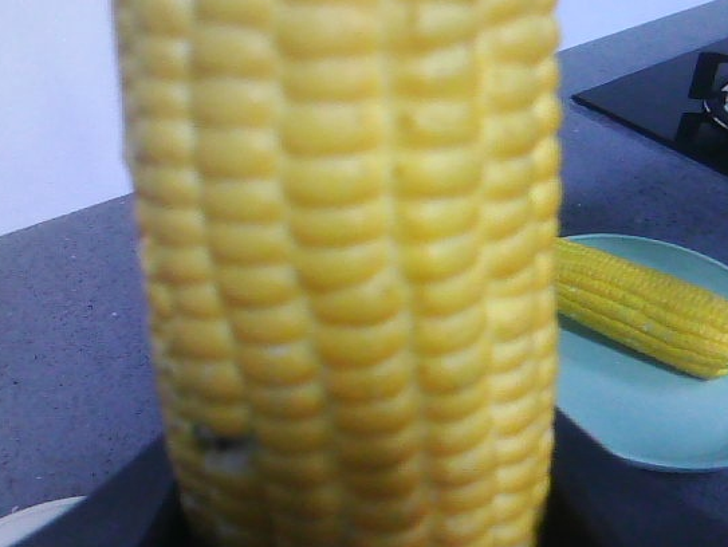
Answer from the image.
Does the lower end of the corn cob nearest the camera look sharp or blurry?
It looks blurry.
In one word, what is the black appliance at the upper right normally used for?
Cooking
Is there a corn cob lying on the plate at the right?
Yes, there is one.
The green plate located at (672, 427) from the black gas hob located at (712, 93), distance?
Roughly 17.9 inches
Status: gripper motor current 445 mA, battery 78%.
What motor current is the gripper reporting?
The gripper motor current is 445 mA.
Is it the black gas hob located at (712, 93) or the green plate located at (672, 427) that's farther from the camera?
The black gas hob
